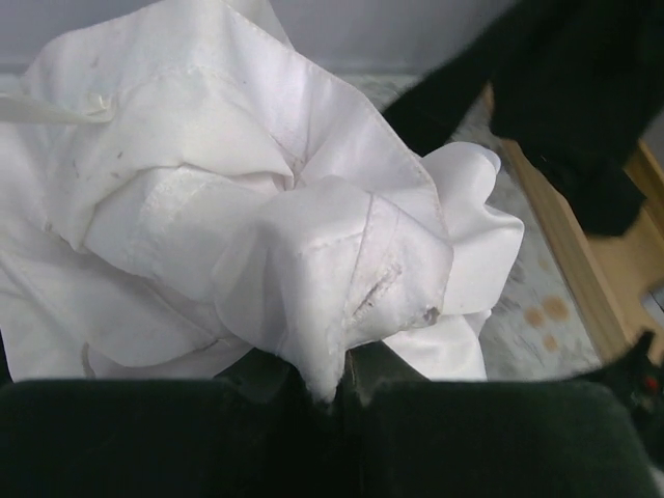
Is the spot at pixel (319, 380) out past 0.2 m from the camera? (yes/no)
No
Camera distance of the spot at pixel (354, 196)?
0.095 m
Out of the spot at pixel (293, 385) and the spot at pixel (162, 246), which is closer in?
The spot at pixel (293, 385)
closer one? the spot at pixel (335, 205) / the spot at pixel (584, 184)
The spot at pixel (335, 205)
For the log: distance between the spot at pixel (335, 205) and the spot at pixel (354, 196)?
0.005 m
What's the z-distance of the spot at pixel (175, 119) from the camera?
0.119 m
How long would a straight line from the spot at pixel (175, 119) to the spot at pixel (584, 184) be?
0.625 m
